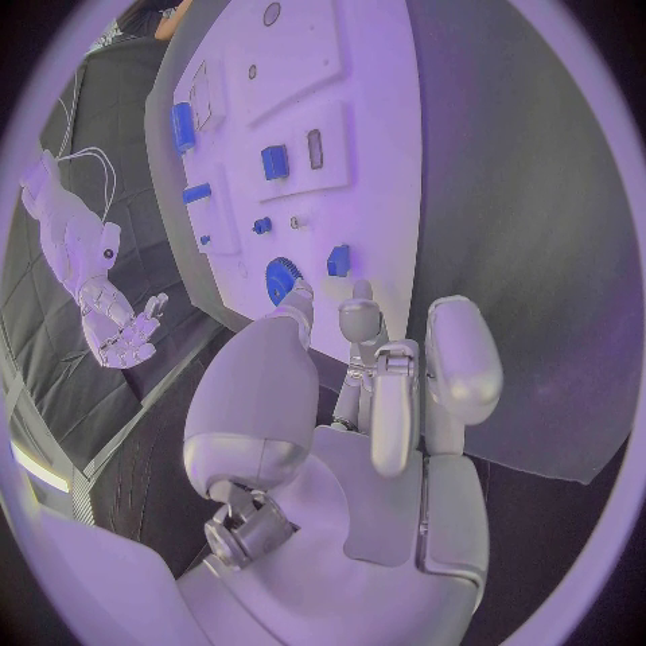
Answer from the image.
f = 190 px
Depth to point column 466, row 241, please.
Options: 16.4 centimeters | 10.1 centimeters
10.1 centimeters

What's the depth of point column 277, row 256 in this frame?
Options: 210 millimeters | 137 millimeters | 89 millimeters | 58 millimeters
210 millimeters

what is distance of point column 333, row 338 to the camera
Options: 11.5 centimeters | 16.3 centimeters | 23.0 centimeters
23.0 centimeters

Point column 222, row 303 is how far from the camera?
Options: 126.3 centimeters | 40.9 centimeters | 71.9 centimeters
40.9 centimeters

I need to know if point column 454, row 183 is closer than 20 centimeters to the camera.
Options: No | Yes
Yes

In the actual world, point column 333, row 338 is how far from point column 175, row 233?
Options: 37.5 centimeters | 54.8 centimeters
54.8 centimeters

